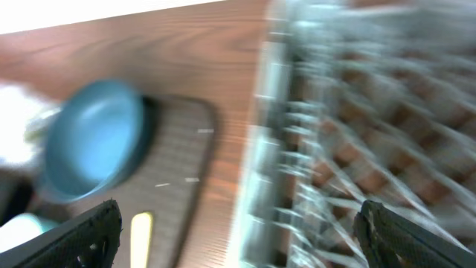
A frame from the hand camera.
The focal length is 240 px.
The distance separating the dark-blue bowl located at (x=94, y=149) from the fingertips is 16.2 inches.
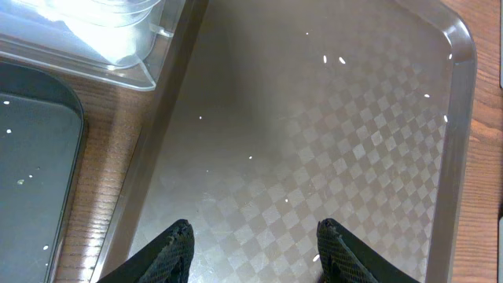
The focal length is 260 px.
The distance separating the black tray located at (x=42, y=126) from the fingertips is 5.6 inches.
